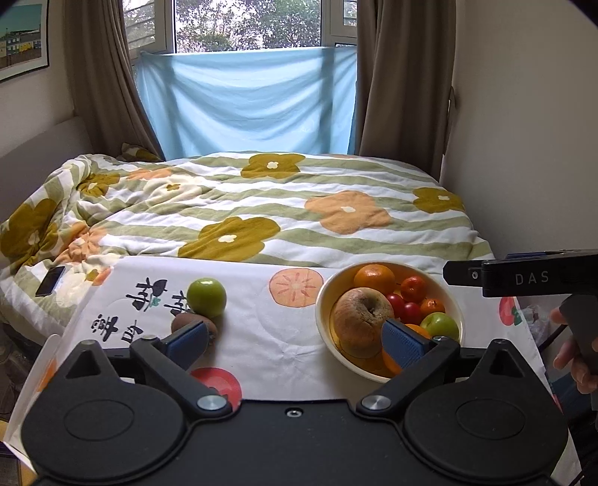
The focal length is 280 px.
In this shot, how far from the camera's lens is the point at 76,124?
3.747 feet

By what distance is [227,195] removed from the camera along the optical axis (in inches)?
41.09

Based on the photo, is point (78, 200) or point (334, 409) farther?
point (78, 200)

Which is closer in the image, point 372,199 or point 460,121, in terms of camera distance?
point 372,199

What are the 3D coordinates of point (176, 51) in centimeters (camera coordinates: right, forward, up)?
(-69.9, 119.9, 123.6)

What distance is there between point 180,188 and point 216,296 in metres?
0.87

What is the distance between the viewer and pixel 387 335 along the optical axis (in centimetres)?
12.8

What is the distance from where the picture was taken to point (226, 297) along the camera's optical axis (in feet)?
1.21

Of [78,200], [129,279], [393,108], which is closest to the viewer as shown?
[129,279]

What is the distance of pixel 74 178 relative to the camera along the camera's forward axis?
858 mm

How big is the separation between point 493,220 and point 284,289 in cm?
101.4

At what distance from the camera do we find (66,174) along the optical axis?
0.80 meters

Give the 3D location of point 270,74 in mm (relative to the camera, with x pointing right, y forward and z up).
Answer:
(-135, 1316, 1036)

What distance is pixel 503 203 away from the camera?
0.86 metres

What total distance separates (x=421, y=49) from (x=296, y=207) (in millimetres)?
1123

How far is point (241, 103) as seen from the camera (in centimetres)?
141.8

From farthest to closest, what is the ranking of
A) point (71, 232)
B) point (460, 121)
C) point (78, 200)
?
1. point (460, 121)
2. point (78, 200)
3. point (71, 232)

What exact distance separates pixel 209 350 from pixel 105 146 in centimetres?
178.4

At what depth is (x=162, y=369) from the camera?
75 mm

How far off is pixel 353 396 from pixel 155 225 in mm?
873

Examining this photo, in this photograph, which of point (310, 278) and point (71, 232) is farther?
point (71, 232)

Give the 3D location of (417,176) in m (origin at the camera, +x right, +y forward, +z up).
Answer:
(0.585, 1.197, 0.396)

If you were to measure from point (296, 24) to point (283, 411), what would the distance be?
171.7cm
